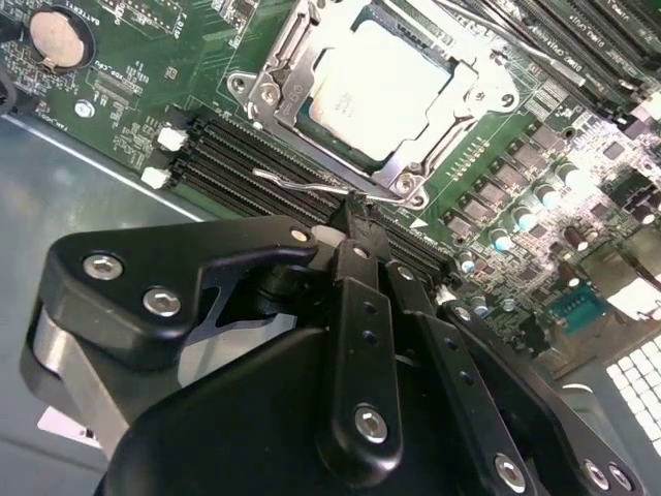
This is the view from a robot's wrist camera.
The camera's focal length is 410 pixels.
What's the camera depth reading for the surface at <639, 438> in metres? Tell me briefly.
Its depth is about 0.170 meters.
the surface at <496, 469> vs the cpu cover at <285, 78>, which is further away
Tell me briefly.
The farther one is the cpu cover at <285, 78>.
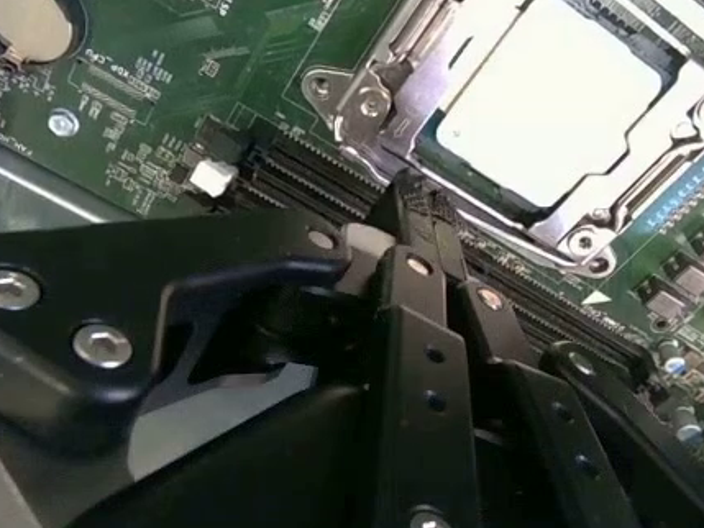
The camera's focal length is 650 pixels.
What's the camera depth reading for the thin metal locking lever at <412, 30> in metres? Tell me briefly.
Its depth is about 0.148 meters.
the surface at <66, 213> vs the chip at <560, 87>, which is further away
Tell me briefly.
The farther one is the surface at <66, 213>.
